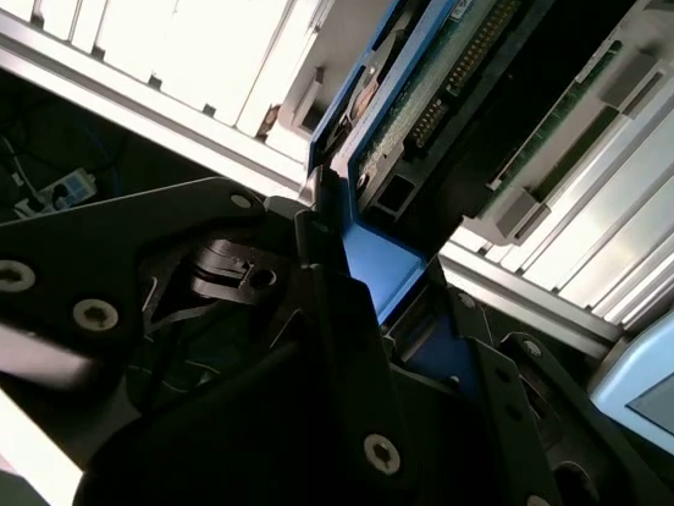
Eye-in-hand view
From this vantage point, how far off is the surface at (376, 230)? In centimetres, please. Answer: 12.5
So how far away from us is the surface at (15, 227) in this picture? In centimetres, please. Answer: 7.3
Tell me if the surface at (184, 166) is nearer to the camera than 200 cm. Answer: Yes.
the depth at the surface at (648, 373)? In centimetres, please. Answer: 42.2
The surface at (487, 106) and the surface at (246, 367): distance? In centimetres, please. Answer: 7.8
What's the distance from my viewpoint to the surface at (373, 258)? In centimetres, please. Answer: 12.4
